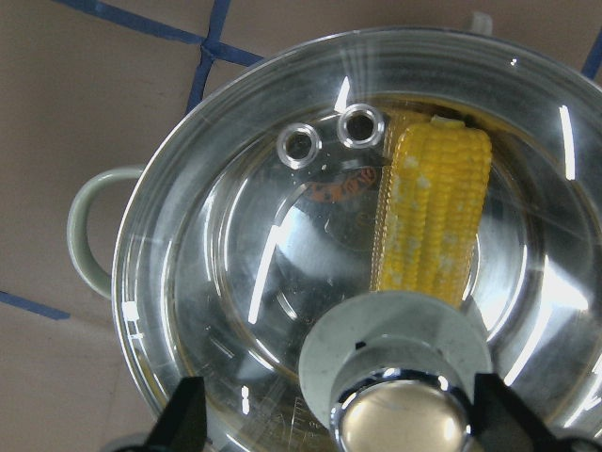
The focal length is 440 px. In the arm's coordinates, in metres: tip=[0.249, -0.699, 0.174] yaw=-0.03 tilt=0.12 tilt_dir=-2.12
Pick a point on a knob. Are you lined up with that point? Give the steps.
Knob: pixel (395, 377)
Spot straight below the gripper: (335, 383)
Gap right in the image ≈ 0.019 m
Gap up in the image ≈ 0.015 m
Image right, in the arm's axes = (cos(yaw), sin(yaw)) = (cos(-0.03), sin(-0.03)) = (1.000, -0.030)
Image up, in the arm's axes = (-sin(yaw), cos(yaw)) = (0.030, 1.000)
Move = gap right × image right + gap up × image up = 0.019 × (1.000, -0.030) + 0.015 × (0.030, 1.000) = (0.019, 0.014) m
Goal = tip + move = (0.249, -0.699) + (0.019, 0.014) = (0.268, -0.685) m
Distance to move = √(0.019² + 0.014²) = 0.024 m
Lined up (within 0.02 m)? 0.024 ≥ 0.02, so no
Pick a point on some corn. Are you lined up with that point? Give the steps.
Corn: pixel (432, 216)
Spot straight below the gripper: (335, 383)
Gap right in the image ≈ 0.050 m
Gap up in the image ≈ 0.048 m
Image right, in the arm's axes = (cos(yaw), sin(yaw)) = (cos(-0.03), sin(-0.03)) = (1.000, -0.030)
Image up, in the arm's axes = (-sin(yaw), cos(yaw)) = (0.030, 1.000)
Move = gap right × image right + gap up × image up = 0.050 × (1.000, -0.030) + 0.048 × (0.030, 1.000) = (0.051, 0.046) m
Goal = tip + move = (0.249, -0.699) + (0.051, 0.046) = (0.300, -0.653) m
Distance to move = √(0.051² + 0.046²) = 0.069 m
Lined up (within 0.02 m)? 0.069 ≥ 0.02, so no
